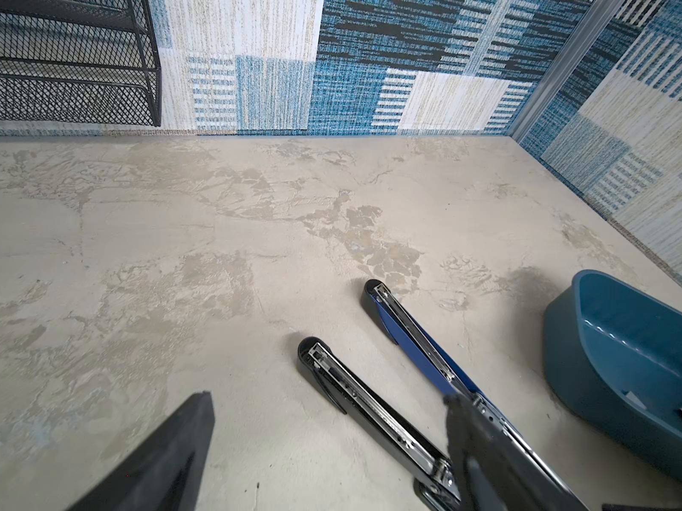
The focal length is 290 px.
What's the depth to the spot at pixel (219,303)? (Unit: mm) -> 290
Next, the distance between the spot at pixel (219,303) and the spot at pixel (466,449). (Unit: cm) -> 25.9
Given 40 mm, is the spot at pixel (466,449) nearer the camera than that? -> No.
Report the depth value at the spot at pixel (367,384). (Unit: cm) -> 25.3
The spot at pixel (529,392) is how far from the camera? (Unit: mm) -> 319
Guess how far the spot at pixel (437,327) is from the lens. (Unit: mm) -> 338
